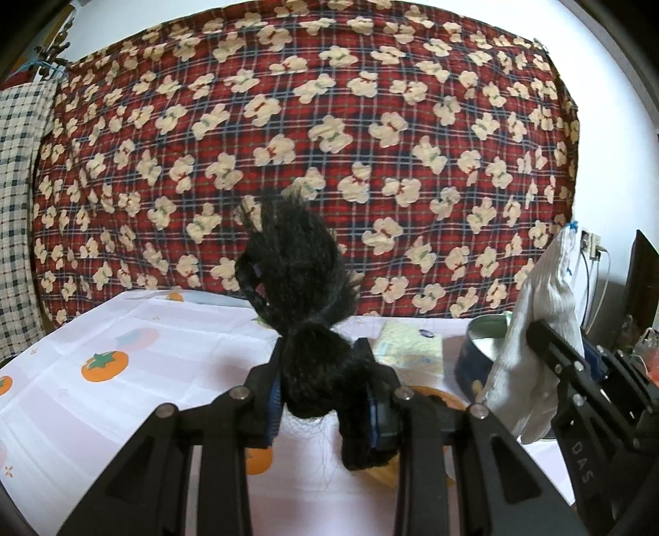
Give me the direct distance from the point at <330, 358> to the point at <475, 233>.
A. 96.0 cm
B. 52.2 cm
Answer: B. 52.2 cm
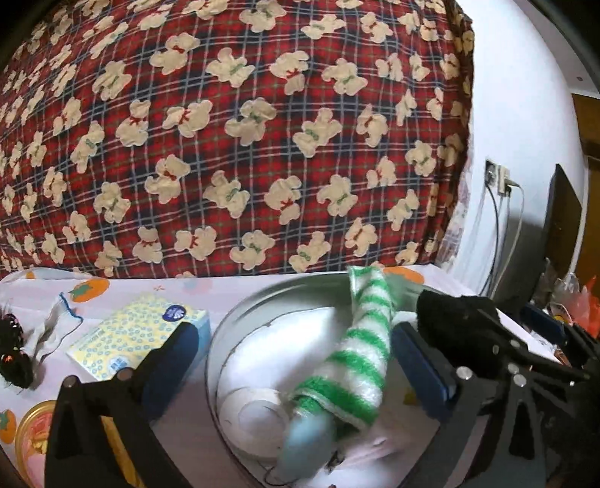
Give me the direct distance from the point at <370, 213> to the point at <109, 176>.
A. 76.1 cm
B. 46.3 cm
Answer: B. 46.3 cm
